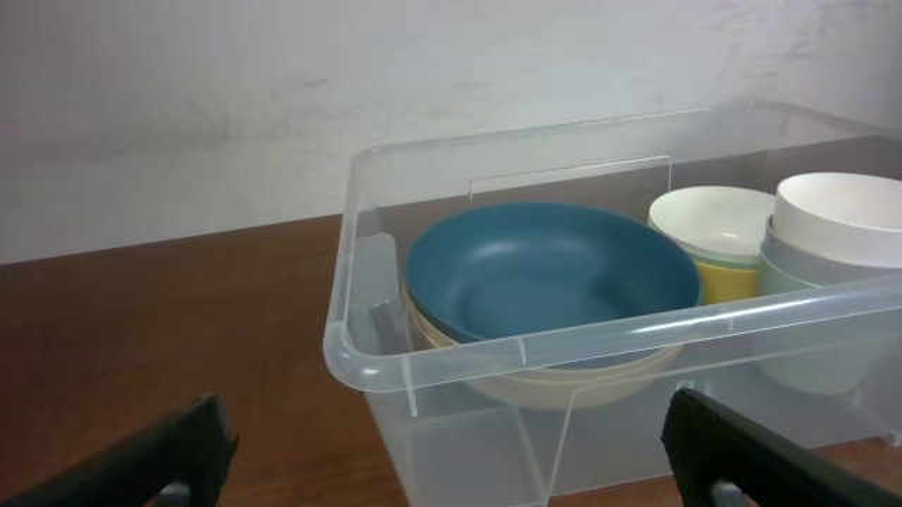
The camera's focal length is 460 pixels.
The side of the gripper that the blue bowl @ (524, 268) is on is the right.
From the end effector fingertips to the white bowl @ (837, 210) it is 26.8 cm.
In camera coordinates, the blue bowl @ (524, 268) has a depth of 39.6 cm.
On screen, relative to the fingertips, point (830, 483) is lower.
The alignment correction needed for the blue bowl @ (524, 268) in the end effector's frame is 6.2 cm right and 11.3 cm down.
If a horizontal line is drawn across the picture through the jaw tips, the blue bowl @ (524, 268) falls above it.
